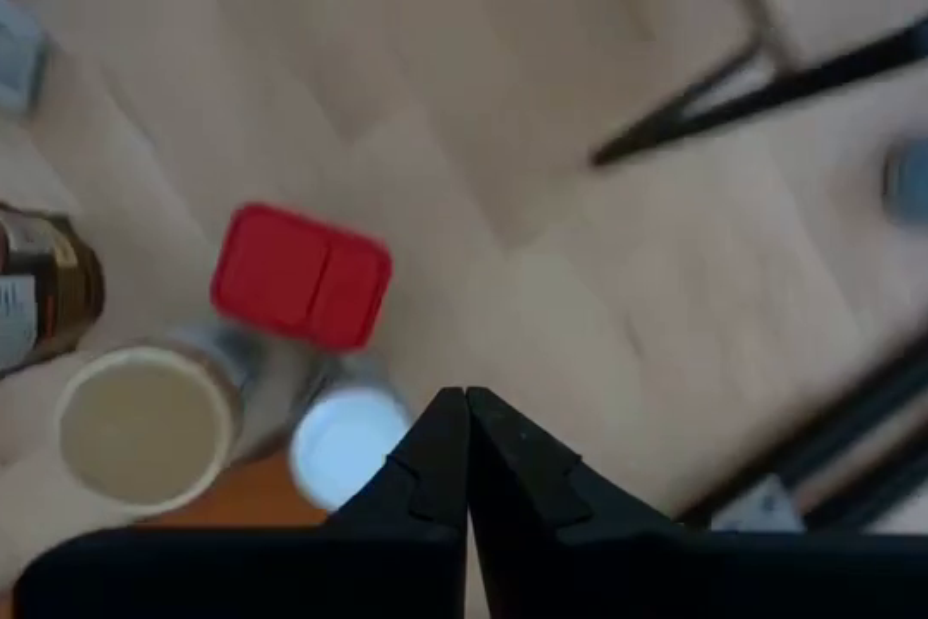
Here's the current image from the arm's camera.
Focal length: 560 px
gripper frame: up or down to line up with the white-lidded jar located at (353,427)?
down
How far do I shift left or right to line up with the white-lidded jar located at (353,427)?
3.3cm left
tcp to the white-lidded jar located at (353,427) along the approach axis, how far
about 7.9cm
